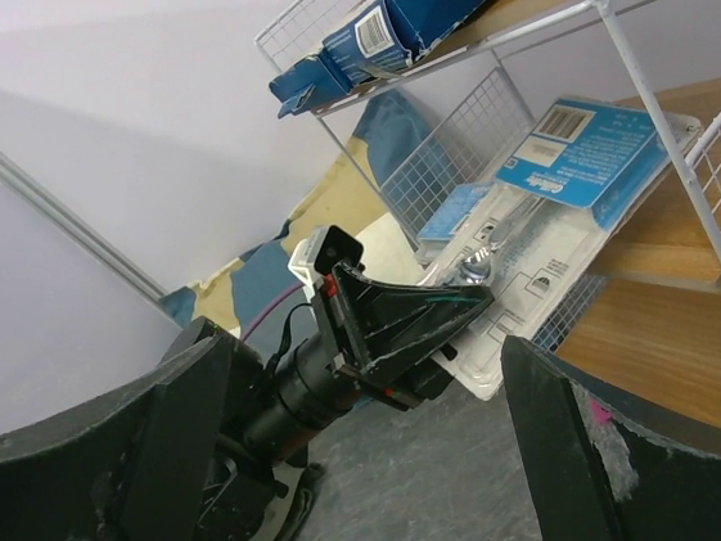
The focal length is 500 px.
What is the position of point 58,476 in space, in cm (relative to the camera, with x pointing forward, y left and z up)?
(6.8, 4.1, -2.8)

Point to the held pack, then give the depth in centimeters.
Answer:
(566, 188), 28.8 centimeters

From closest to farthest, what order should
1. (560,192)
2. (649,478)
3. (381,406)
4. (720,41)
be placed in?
1. (649,478)
2. (560,192)
3. (720,41)
4. (381,406)

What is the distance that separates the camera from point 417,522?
57.6 cm

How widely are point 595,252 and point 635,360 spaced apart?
0.999ft

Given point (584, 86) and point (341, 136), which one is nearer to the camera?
point (584, 86)

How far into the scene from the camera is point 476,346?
11.78 inches

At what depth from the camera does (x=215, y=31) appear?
72.8 cm

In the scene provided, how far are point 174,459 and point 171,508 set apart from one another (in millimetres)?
10

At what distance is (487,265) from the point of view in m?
0.321

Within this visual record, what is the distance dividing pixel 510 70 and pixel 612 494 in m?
0.658

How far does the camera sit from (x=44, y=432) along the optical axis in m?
0.081

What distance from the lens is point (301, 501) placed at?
28.13 inches

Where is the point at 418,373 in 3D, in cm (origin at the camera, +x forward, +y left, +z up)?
(32.2, -3.7, -6.6)

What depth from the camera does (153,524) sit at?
0.098 metres

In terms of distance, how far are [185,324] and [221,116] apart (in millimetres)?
461

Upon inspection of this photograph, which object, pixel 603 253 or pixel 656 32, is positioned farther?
pixel 656 32

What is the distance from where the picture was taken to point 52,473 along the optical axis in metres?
0.067
